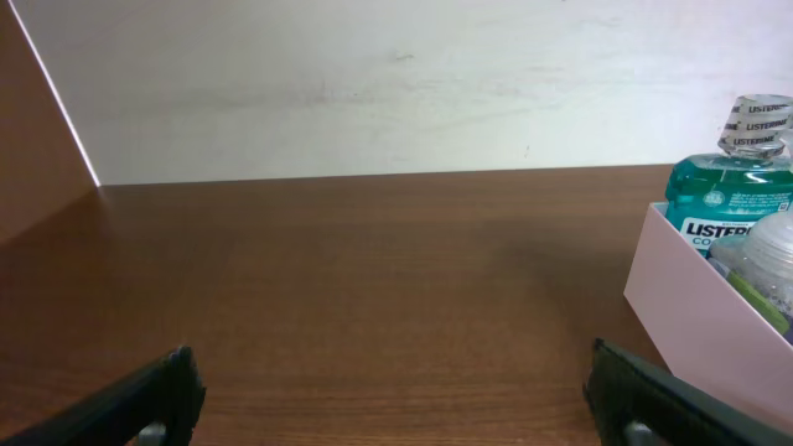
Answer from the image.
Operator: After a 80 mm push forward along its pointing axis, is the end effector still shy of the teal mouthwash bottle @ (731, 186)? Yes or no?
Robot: Yes.
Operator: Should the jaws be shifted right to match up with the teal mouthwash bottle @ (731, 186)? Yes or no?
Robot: Yes.
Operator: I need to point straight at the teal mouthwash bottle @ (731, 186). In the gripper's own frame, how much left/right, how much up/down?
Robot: 220 mm to the right, 21 mm down.
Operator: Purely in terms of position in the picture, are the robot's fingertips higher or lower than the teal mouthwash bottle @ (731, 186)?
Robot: Lower.
